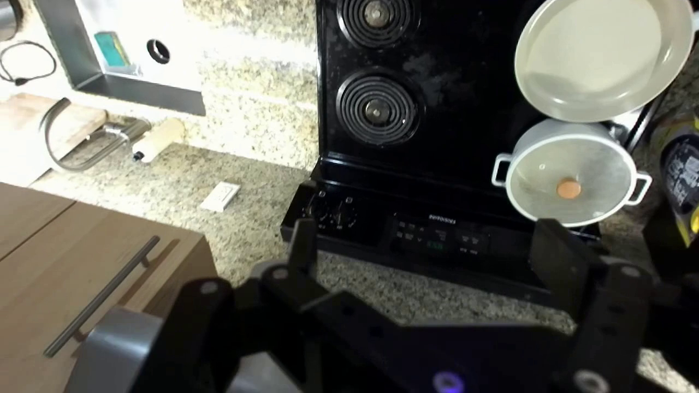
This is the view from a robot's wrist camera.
**From the camera's point of view, is the spot at pixel (x=132, y=59) or the spot at pixel (x=75, y=250) farther away? Answer in JSON.**
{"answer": "spot at pixel (x=132, y=59)"}

**Which is closer to the camera if you compare the spot at pixel (x=125, y=337) and the spot at pixel (x=253, y=82)? Answer in JSON.**
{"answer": "spot at pixel (x=125, y=337)"}

**Please identify which of the spot at pixel (x=394, y=376) and the spot at pixel (x=236, y=83) is nearest the camera. Answer in JSON.**
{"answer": "spot at pixel (x=394, y=376)"}

**Give the depth of the spot at pixel (x=160, y=33) relative to the camera. Give it in cm. Answer in JSON.**
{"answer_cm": 123.3}

**What's the spatial distance between the spot at pixel (x=132, y=59) and the spot at pixel (x=236, y=83)? Give it in cm. Answer in JSON.**
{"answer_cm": 49.0}

**If I drew a straight line from the spot at pixel (x=160, y=33) to the spot at pixel (x=253, y=82), how long would it be? Give it in cm. Answer in JSON.**
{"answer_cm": 40.9}

